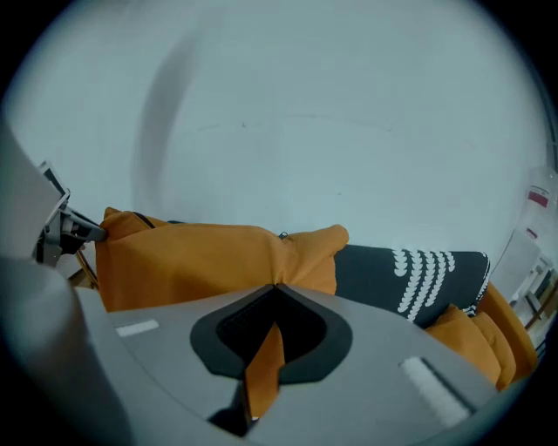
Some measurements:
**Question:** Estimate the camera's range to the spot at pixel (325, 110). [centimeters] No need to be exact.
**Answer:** About 21 cm.

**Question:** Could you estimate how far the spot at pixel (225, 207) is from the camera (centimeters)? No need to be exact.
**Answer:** About 35 cm from the camera.

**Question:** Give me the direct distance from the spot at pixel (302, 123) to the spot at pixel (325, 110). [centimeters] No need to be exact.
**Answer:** Around 6 cm.

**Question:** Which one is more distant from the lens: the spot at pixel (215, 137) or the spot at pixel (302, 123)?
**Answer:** The spot at pixel (215, 137), it's more distant.

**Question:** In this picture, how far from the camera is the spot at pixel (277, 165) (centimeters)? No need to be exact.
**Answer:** Looks like 28 cm.

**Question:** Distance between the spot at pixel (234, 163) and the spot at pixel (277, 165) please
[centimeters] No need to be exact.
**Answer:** Approximately 11 cm.

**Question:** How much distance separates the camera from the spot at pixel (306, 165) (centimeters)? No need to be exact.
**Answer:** Roughly 27 cm from the viewpoint.

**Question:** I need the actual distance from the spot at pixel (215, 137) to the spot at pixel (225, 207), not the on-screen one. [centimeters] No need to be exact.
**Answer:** About 19 cm apart.

